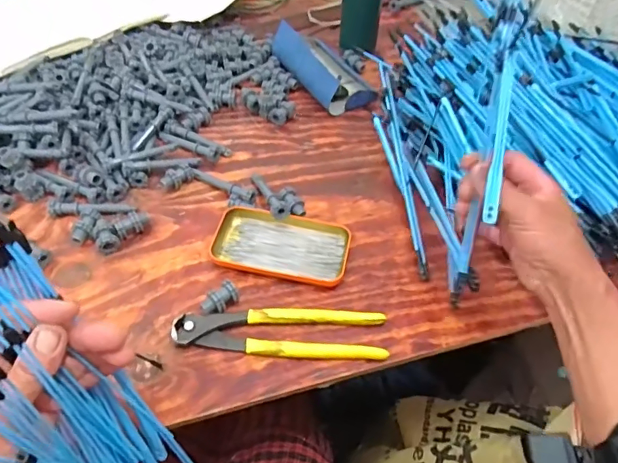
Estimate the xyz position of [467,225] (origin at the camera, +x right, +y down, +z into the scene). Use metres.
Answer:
(0.144, -0.005, 0.437)

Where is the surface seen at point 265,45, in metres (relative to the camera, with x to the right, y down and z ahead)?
(-0.071, -0.304, 0.785)

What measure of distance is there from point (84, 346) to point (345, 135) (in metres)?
0.46

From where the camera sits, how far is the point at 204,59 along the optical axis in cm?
73.2

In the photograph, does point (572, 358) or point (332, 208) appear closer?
point (572, 358)

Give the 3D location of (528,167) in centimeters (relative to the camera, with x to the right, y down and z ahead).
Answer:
(19.3, -5.6, 42.2)

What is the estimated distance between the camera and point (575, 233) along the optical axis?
1.234 feet

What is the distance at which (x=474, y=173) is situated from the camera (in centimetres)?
42.3

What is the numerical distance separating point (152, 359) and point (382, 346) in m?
0.22

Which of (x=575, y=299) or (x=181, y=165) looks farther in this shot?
(x=181, y=165)

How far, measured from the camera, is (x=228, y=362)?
456mm

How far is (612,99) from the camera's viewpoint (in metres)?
0.62

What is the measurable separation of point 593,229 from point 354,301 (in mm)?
256

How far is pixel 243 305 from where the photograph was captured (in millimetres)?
495

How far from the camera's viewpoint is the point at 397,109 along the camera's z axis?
0.64 m

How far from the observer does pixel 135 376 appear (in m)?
0.45

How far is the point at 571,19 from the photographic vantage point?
0.82 m

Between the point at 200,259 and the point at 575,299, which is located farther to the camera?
the point at 200,259

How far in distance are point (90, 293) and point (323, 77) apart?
415 mm

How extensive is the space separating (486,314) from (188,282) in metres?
0.32

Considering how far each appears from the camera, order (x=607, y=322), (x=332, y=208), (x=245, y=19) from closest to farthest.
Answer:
(x=607, y=322) < (x=332, y=208) < (x=245, y=19)

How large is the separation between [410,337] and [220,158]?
0.33m

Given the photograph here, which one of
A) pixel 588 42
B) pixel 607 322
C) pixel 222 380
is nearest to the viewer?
pixel 607 322
